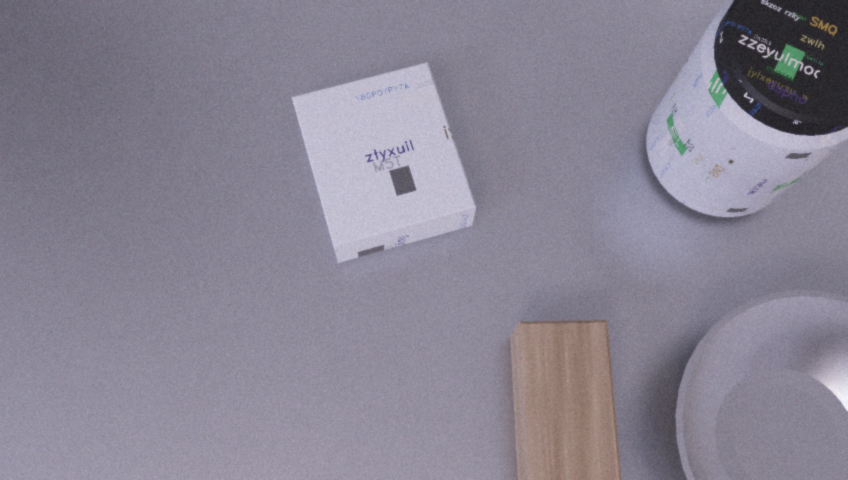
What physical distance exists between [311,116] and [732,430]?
9.88 inches

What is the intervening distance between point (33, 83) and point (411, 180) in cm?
21.4

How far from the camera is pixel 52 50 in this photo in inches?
17.91

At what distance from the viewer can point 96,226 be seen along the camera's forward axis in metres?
0.43

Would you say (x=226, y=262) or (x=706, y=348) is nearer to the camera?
(x=706, y=348)

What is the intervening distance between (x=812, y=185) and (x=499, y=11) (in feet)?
0.62

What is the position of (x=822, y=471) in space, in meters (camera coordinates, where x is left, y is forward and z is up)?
(-0.185, 0.393, -0.108)

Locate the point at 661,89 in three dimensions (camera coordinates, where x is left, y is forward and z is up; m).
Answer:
(-0.128, 0.455, 0.081)

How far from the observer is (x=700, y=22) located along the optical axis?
46.8 cm

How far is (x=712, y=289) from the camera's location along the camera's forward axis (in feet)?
1.39

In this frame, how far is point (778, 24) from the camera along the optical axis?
0.34 m

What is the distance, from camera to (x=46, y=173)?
1.423 feet

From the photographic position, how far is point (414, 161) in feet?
1.34

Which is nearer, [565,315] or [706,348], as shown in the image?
[706,348]

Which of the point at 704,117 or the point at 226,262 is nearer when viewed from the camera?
the point at 704,117

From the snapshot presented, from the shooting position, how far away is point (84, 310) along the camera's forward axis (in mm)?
413

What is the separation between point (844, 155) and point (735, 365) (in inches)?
5.33
